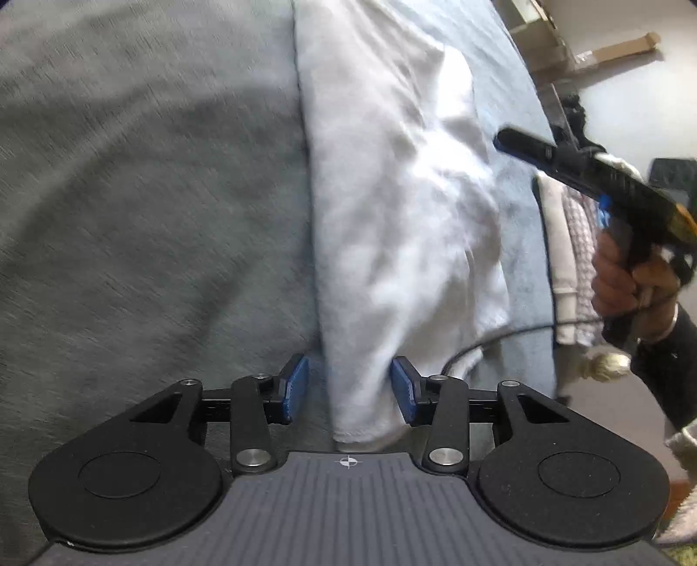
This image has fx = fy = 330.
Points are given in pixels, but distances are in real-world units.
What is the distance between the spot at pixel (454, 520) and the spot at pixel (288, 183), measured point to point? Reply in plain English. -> 178 millimeters
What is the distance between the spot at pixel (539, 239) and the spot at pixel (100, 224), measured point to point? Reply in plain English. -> 538 millimeters
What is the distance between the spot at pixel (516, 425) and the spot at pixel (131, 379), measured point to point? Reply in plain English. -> 151 millimeters
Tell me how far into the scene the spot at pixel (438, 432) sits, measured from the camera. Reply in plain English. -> 70 millimeters, roughly.
